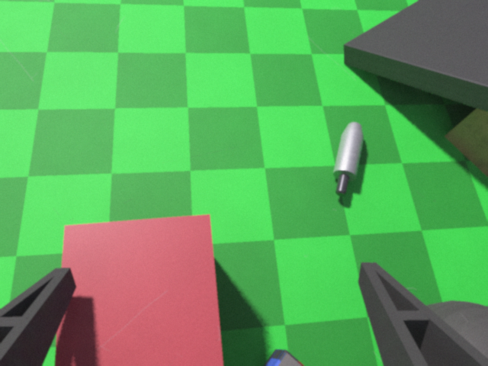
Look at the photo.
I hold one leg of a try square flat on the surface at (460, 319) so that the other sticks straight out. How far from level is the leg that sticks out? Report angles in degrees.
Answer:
Around 40°.
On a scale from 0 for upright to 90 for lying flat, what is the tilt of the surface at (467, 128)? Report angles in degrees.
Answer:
Around 0°.
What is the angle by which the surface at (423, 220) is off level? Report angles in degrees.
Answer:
Around 0°.
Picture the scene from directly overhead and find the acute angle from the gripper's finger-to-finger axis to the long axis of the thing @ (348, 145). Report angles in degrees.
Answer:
Around 72°.
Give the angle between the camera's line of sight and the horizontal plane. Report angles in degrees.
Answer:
Around 65°.
